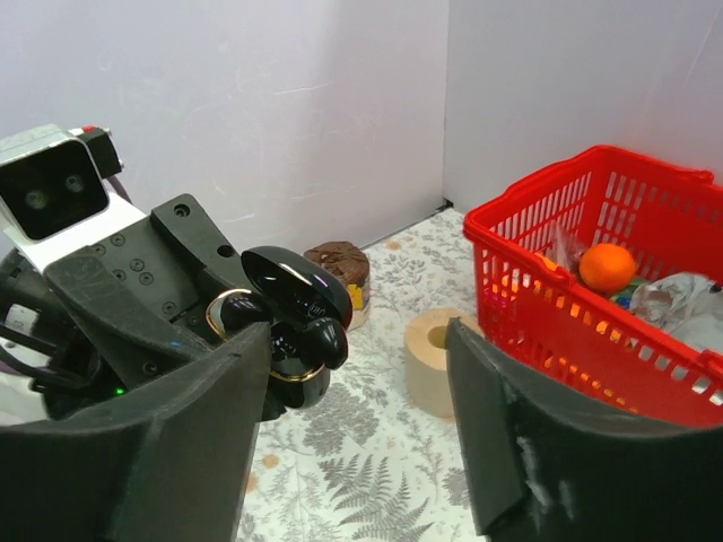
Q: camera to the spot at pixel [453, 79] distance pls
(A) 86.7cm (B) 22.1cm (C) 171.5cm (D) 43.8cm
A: A
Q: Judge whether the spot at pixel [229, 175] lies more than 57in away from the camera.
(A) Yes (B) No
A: B
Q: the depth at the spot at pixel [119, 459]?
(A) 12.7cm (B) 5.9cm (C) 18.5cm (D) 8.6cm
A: B
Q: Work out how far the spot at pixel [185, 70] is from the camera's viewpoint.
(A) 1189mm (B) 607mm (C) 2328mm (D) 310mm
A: B
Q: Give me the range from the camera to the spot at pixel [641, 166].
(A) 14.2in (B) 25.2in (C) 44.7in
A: B
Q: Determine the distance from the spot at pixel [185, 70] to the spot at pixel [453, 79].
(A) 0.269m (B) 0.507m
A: B
